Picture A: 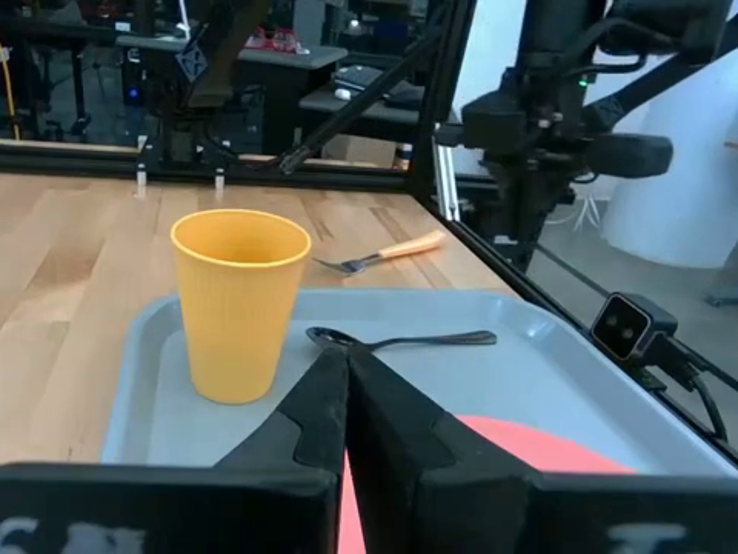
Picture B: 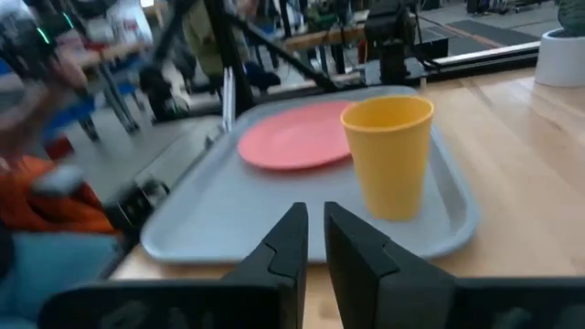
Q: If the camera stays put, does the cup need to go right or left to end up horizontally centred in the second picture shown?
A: Left.
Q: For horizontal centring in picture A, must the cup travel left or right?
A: Right.
